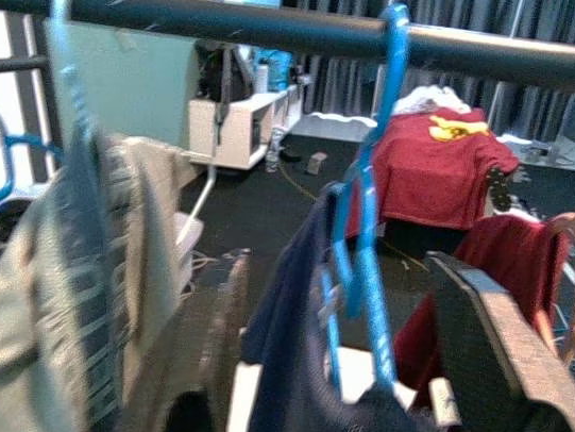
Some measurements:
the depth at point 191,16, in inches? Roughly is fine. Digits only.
8
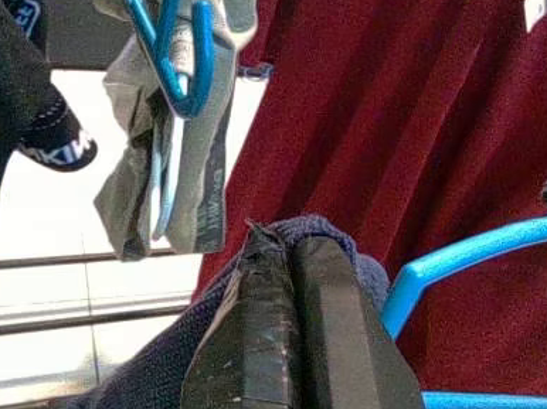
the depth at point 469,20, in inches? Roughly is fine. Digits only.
16
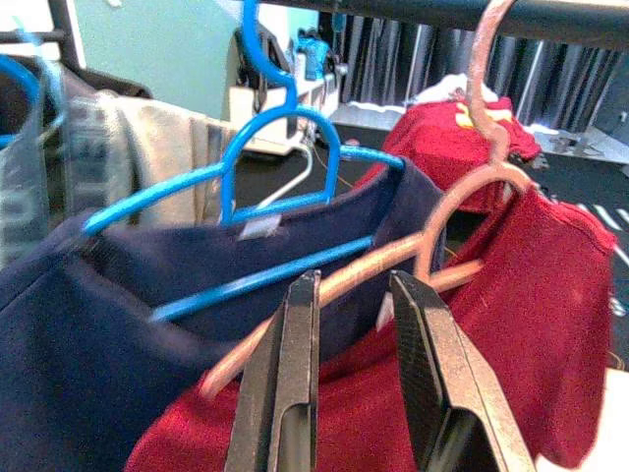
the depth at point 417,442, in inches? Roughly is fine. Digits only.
3
